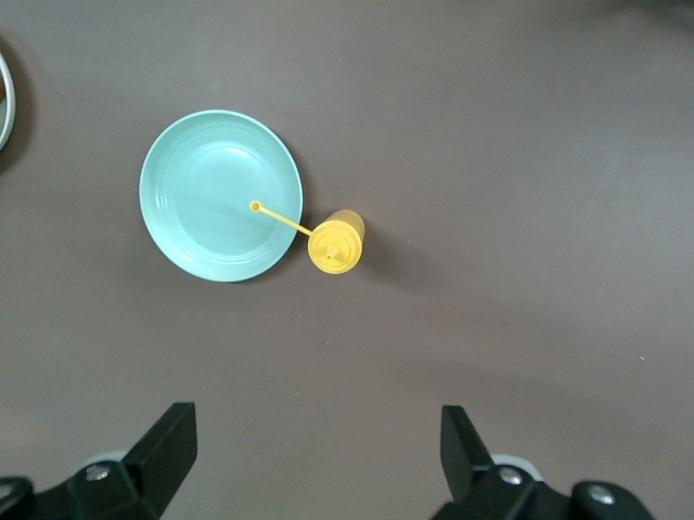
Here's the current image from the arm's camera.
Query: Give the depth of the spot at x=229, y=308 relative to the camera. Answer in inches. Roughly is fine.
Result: 21 in.
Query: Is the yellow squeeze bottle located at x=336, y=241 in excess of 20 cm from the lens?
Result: yep
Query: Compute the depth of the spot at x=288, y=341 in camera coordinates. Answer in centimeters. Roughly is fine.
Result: 54 cm.
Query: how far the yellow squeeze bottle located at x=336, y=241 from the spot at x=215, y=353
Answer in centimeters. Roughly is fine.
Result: roughly 29 cm
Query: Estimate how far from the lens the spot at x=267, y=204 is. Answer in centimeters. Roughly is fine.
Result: That's 51 cm.
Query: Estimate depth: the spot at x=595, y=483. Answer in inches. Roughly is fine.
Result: The camera is 4 in from the spot at x=595, y=483.
